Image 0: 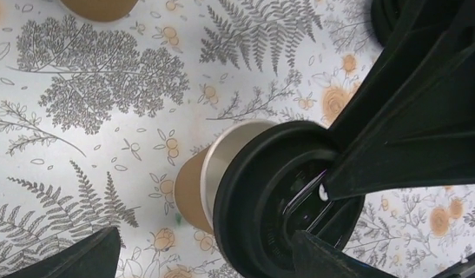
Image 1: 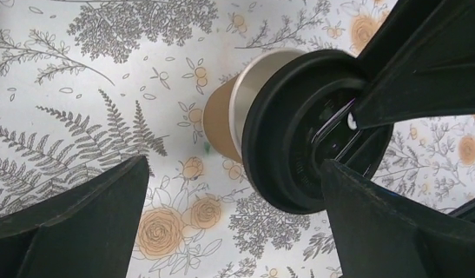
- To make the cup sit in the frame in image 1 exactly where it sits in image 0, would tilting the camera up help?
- yes
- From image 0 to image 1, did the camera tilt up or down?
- down
